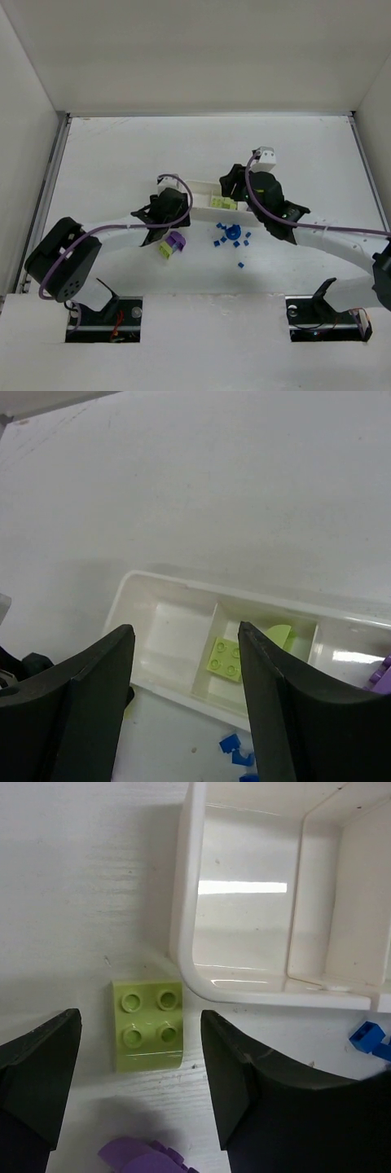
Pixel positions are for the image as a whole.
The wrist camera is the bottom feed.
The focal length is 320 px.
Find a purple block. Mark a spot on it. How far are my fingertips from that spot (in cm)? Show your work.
Where the fingertips would meet: at (145, 1016), depth ≈ 14.9 cm
Purple block: at (139, 1157), depth ≈ 13.7 cm
Ahead = object depth − fingertip depth = 13.7 − 14.9 = -1.2 cm
Right of the fingertips ≈ -0.2 cm
Down from the fingertips ≈ 6.0 cm
Distance = √(ahead² + right² + down²) = √((-1.2)² + (-0.2)² + 6.0²) = 6.1 cm
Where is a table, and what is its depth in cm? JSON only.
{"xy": [17, 880], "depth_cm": 14.6}
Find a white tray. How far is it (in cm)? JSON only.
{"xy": [182, 904], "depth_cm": 10.6}
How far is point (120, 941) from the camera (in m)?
0.16
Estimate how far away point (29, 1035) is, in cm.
10.8
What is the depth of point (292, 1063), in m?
0.09
